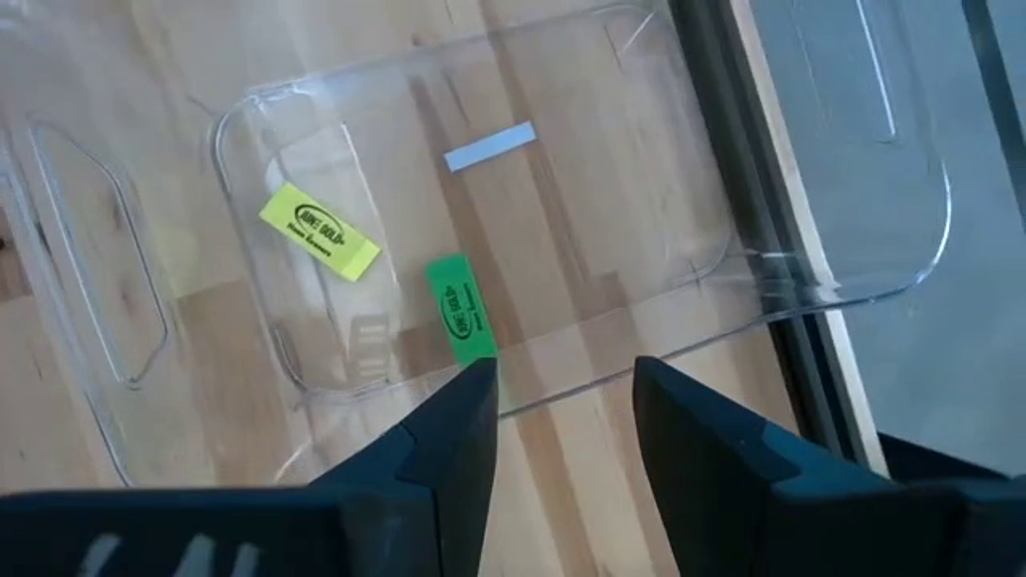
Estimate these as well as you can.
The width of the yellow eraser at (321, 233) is 20 mm.
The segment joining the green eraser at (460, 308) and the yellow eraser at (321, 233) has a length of 71 mm.
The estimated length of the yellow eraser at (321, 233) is 52 mm.
